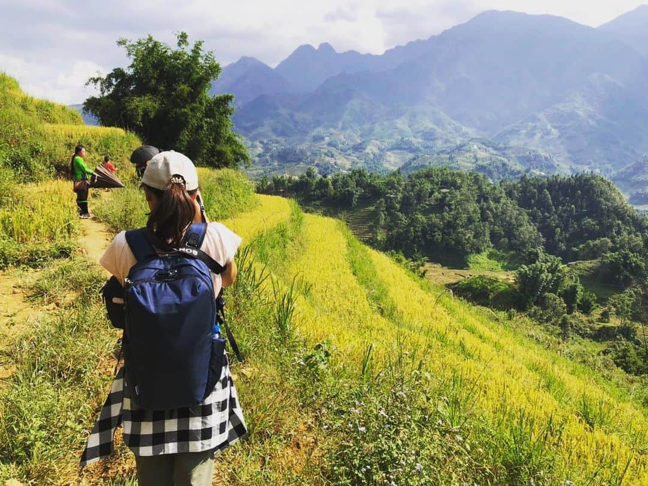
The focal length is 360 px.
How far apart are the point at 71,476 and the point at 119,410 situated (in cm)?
90

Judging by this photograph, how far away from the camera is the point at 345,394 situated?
10.3ft

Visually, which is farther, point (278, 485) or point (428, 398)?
point (428, 398)

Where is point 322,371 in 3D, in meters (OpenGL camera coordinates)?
(-0.02, -1.23, -3.50)

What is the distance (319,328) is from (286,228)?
6856 millimetres

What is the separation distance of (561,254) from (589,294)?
28349mm

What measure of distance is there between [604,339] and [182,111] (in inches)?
1729

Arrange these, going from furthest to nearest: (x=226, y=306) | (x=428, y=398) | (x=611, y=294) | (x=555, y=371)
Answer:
(x=611, y=294) > (x=555, y=371) > (x=226, y=306) > (x=428, y=398)

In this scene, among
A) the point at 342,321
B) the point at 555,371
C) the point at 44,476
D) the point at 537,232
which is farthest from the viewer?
the point at 537,232

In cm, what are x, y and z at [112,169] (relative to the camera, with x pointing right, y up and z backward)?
(-533, 185, -919)

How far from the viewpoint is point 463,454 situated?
2649 mm

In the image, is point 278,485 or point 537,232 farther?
point 537,232

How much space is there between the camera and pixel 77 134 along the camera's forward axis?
10487 mm

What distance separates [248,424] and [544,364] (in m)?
7.53

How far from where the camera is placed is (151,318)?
1359mm

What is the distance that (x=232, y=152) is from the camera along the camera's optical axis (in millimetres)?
22372

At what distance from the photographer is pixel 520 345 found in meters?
9.95

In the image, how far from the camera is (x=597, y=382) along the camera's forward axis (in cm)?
867

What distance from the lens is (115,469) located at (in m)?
2.33

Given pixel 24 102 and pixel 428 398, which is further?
pixel 24 102

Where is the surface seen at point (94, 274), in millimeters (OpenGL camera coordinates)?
(-2681, -366, -4255)

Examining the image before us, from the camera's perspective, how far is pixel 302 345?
4.15m

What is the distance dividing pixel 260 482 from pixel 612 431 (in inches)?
179
